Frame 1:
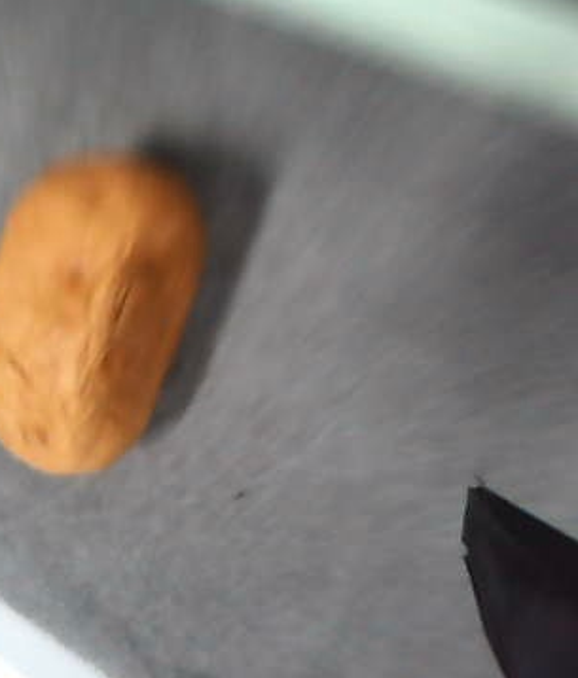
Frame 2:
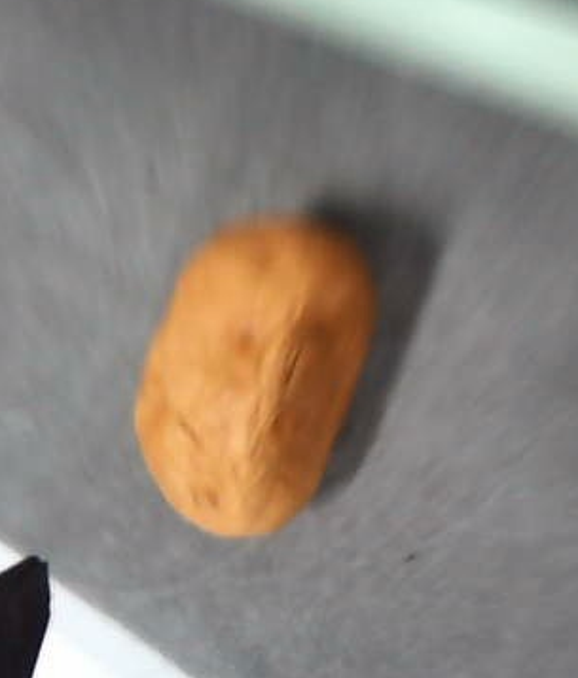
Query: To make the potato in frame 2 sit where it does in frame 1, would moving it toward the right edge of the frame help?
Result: No.
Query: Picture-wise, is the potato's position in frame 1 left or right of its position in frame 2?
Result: Left.
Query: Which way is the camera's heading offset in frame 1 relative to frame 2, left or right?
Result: Right.
